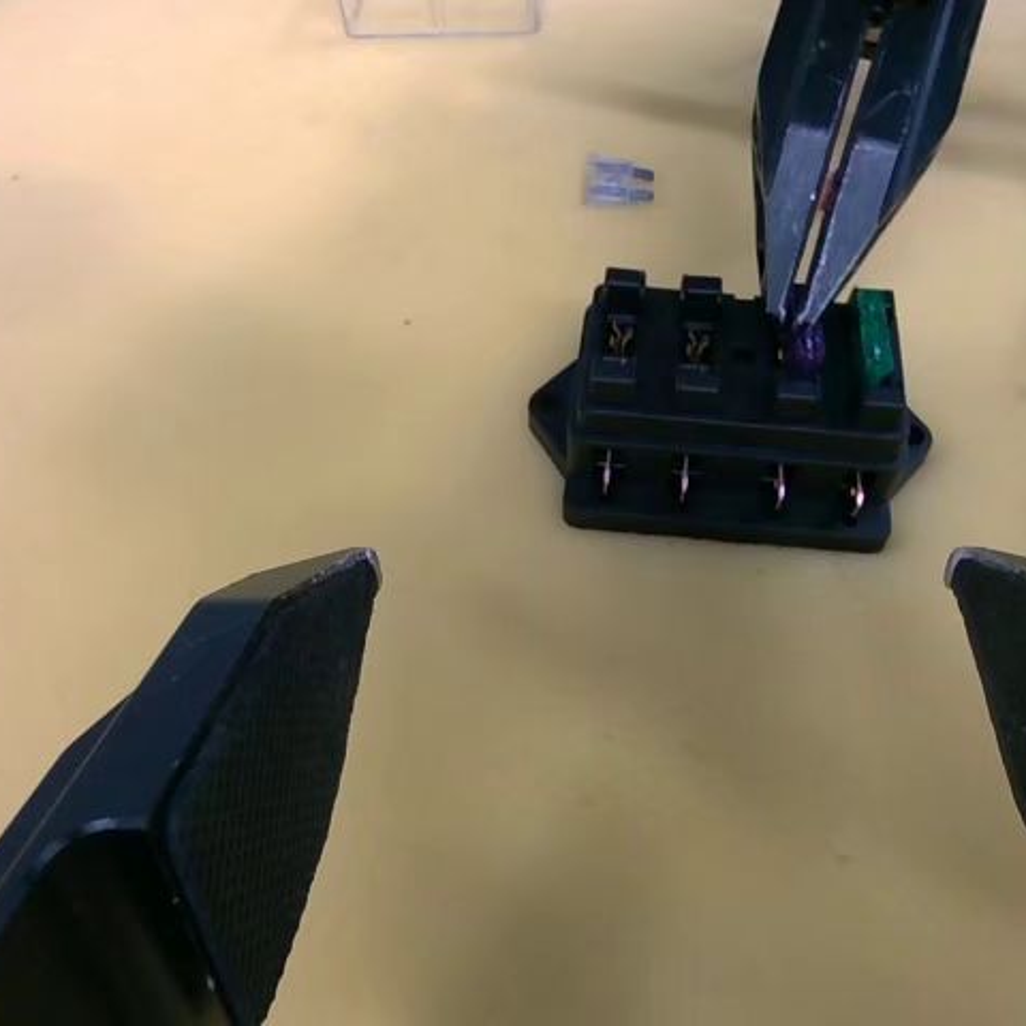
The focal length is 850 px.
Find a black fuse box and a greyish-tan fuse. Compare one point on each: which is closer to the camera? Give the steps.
Black fuse box: at (725, 417), depth: about 15.2 cm
Greyish-tan fuse: at (623, 180), depth: about 23.7 cm
Comparison: 15.2 < 23.7
Closer to the camera: black fuse box
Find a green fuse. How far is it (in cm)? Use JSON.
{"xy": [879, 340], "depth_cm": 15.3}
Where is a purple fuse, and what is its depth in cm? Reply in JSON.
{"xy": [804, 345], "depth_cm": 15.4}
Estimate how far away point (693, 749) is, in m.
0.142
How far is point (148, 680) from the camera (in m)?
0.065
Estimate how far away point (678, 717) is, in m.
0.147
